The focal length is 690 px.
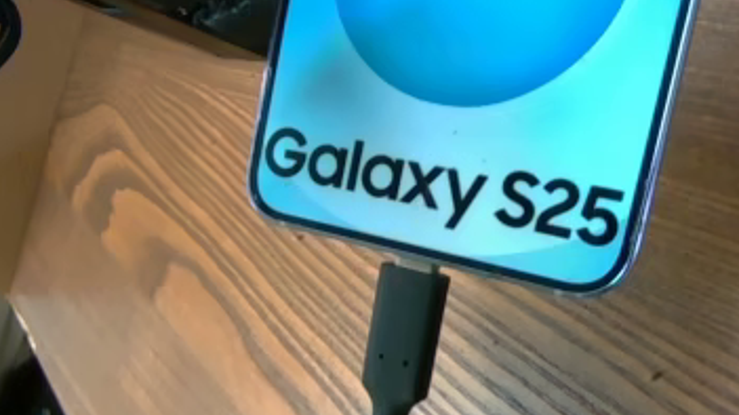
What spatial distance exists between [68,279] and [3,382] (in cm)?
162.8

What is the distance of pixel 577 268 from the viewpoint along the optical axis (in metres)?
0.10

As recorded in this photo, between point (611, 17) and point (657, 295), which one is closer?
point (611, 17)

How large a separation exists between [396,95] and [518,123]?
0.070 feet

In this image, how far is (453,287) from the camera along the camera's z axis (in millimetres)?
269

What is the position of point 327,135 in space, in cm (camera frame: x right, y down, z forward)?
(-0.7, -1.2, 12.1)

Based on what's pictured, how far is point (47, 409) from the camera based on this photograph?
196.6cm

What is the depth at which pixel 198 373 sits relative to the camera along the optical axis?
0.41 metres

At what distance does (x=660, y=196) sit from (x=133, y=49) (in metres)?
0.48

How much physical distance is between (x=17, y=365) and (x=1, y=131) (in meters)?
1.55

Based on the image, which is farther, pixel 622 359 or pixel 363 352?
pixel 363 352

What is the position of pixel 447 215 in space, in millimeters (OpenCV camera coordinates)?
(13, 1, 111)

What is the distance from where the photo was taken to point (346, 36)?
120mm

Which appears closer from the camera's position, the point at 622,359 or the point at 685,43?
the point at 685,43

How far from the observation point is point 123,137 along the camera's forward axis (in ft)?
1.83

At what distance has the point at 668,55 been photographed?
0.323 ft

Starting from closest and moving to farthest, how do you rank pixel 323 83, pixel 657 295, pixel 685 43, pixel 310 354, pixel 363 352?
pixel 685 43, pixel 323 83, pixel 657 295, pixel 363 352, pixel 310 354

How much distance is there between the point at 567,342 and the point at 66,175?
1.806 ft

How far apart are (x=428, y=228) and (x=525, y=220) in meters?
0.02

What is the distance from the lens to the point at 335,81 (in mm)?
121

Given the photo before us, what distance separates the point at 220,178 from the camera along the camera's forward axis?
42.8cm

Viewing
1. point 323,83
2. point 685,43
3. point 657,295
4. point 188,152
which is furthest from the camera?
point 188,152

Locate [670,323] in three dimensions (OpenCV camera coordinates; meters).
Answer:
(0.092, 0.035, 0.201)
